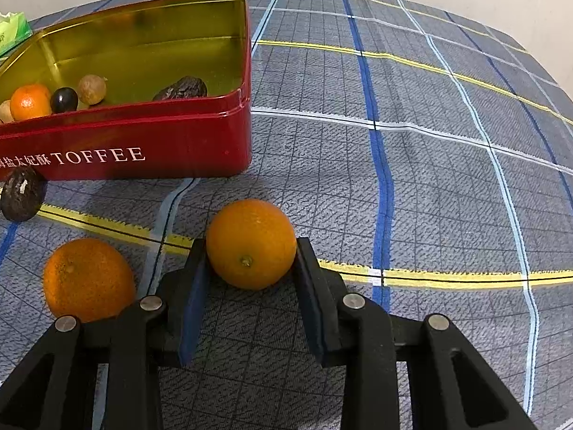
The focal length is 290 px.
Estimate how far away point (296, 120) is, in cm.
18.8
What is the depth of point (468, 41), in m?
0.313
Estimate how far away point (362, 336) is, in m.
0.062
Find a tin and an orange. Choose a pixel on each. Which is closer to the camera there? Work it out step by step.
Tin: at (139, 155), depth ≈ 14.3 cm
Orange: at (250, 243), depth ≈ 9.9 cm
Compare the depths: 9.9 < 14.3
Closer: orange
